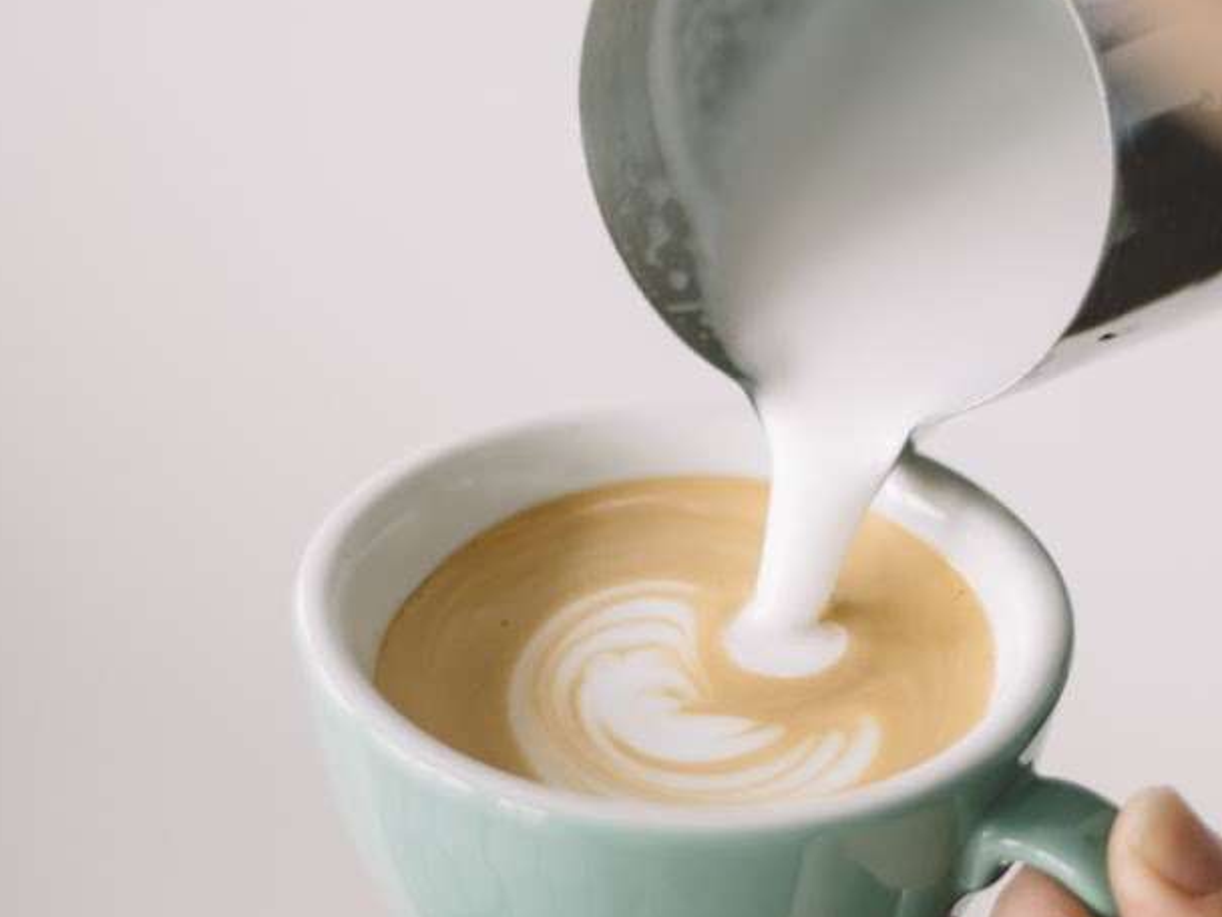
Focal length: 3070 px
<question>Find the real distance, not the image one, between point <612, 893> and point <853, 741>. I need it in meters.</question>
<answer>0.07 m</answer>
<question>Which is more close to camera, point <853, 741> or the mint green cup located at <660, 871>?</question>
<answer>The mint green cup located at <660, 871></answer>
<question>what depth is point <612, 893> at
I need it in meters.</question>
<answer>0.37 m</answer>
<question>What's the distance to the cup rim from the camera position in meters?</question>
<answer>0.36 m</answer>
